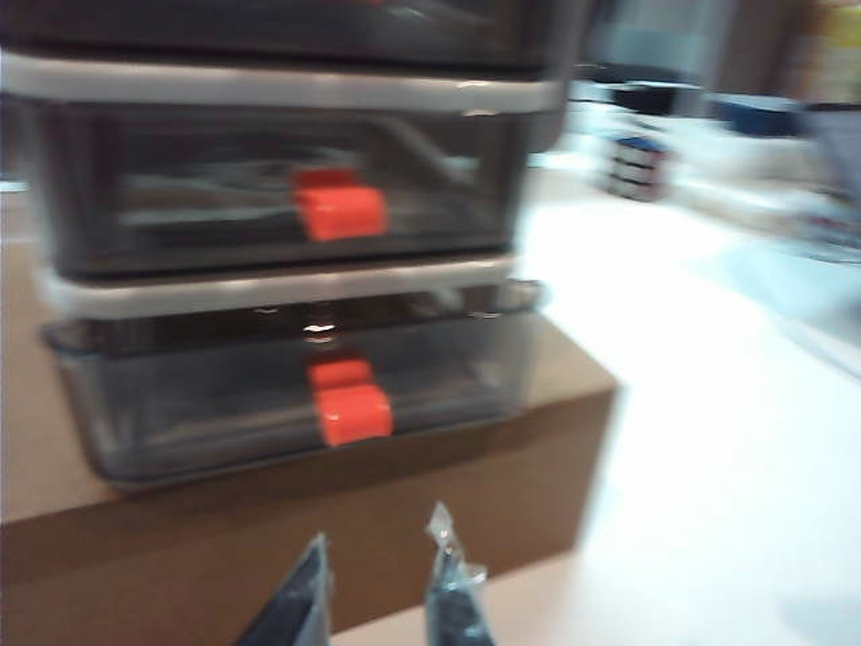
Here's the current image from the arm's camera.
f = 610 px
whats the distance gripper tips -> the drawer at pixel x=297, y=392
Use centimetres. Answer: ~9.6 cm
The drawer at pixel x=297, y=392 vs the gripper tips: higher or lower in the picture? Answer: higher
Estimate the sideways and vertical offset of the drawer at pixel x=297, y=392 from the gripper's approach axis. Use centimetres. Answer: 3.5 cm to the left, then 2.7 cm down
